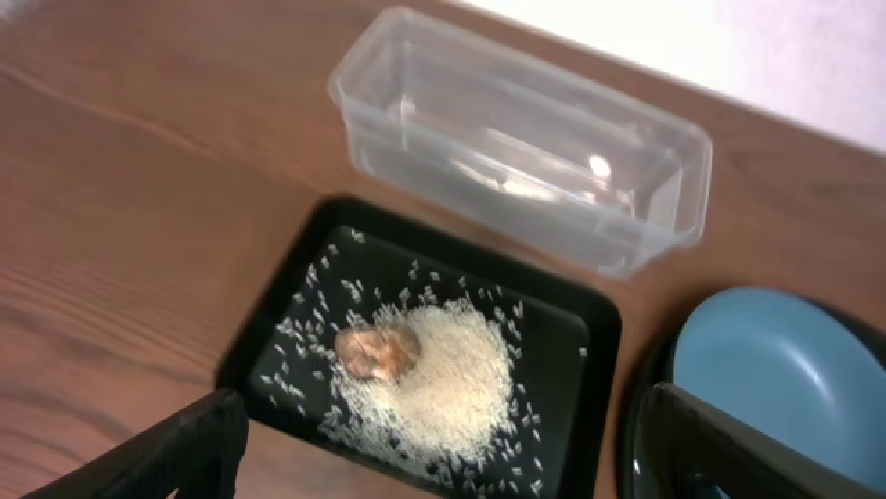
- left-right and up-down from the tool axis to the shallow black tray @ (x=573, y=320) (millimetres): right: 113 and down: 160
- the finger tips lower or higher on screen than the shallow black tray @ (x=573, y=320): lower
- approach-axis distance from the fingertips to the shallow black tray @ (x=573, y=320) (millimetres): 261
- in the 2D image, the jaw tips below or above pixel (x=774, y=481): above
